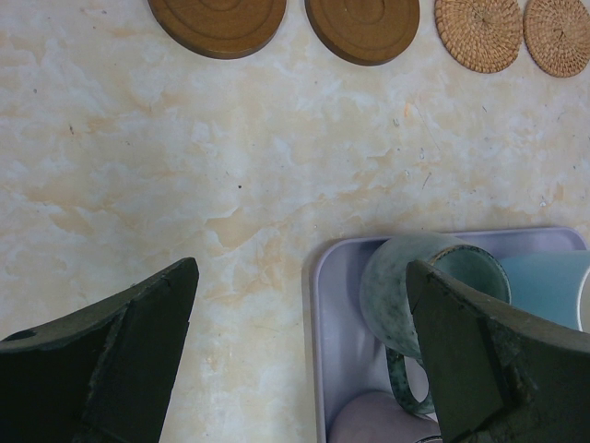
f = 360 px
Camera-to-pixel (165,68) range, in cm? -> About 27.4 centimeters
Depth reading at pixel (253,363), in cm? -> About 28.4 centimeters
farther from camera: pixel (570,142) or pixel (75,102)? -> Pixel (570,142)
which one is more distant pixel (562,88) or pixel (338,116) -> Pixel (562,88)
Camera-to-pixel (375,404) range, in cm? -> About 27.9 centimeters
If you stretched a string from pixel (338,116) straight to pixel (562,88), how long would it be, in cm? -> About 27.5 centimeters
